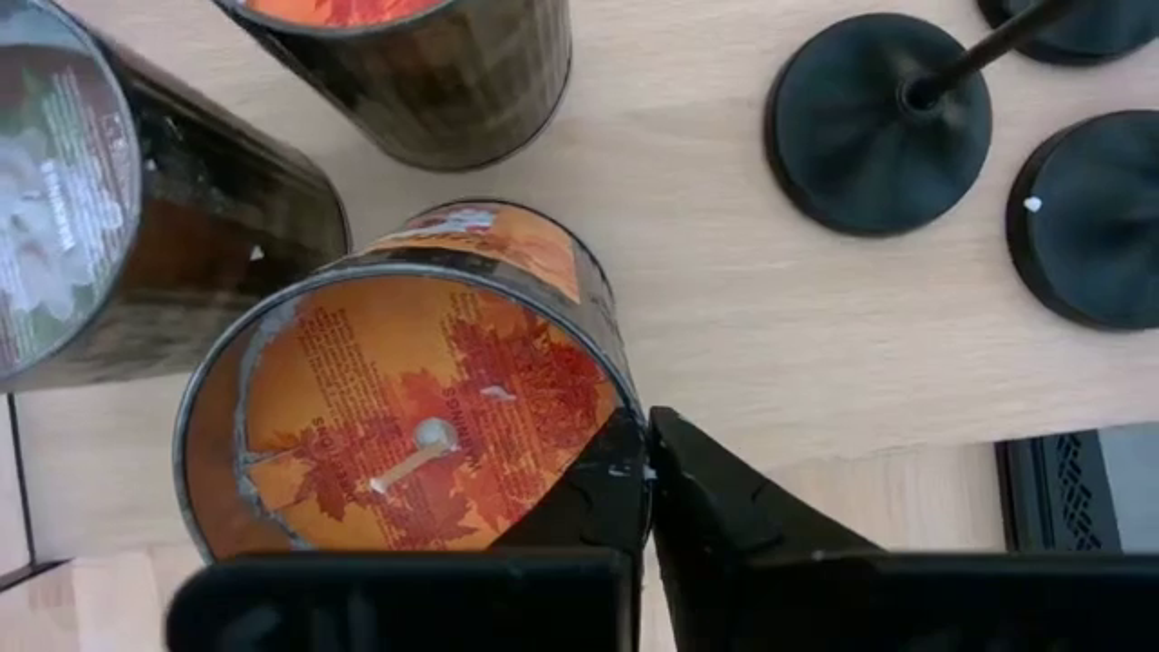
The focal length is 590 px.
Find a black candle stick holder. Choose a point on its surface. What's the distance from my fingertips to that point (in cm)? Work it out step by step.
Where the fingertips would meet: at (640, 431), depth ≈ 10.9 cm
Black candle stick holder: at (879, 116), depth ≈ 17.4 cm
Forward = object depth - fingertip depth = 17.4 - 10.9 = 6.5 cm
Right of the fingertips ≈ 7.8 cm
Down from the fingertips ≈ -8.2 cm
Distance = √(forward² + right² + down²) = √(6.5² + 7.8² + (-8.2)²) = 13.1 cm
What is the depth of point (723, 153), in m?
0.190
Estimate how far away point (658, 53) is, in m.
0.190
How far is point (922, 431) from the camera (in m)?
0.189
